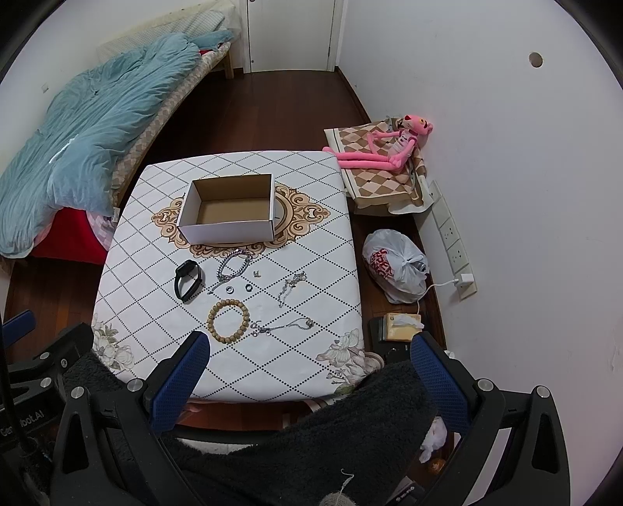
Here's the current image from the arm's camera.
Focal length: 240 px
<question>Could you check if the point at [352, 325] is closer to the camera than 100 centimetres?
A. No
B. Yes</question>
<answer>B.</answer>
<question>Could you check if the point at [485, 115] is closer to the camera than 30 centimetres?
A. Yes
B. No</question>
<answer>B.</answer>
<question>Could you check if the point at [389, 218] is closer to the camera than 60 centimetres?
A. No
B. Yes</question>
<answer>A.</answer>
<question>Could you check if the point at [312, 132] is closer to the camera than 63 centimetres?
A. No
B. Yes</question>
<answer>A.</answer>
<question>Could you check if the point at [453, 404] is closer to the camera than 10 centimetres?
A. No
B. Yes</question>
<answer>B.</answer>
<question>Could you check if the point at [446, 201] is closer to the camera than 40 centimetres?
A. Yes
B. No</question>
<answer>B.</answer>
